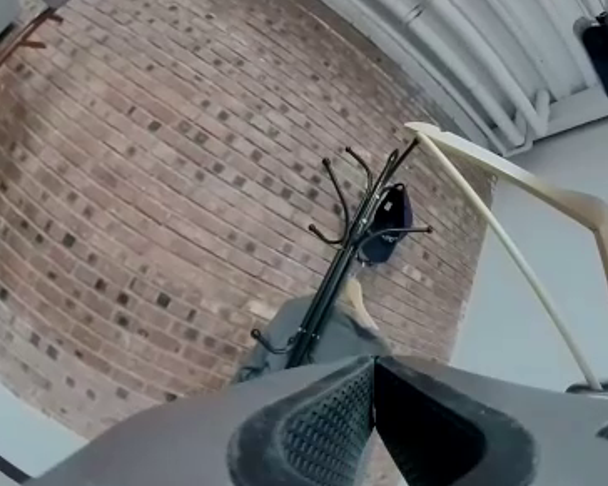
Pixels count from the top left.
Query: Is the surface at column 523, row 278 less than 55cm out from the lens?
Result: no
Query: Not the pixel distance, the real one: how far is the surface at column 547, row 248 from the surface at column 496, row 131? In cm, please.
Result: I'd say 81.0cm.
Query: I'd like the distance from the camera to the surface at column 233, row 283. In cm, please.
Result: 88.0cm, roughly.
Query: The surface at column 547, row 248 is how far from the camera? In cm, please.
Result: It's about 92.6cm away.
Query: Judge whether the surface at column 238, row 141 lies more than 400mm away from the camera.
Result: yes
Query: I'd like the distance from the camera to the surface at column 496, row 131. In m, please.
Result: Estimated at 1.192m.
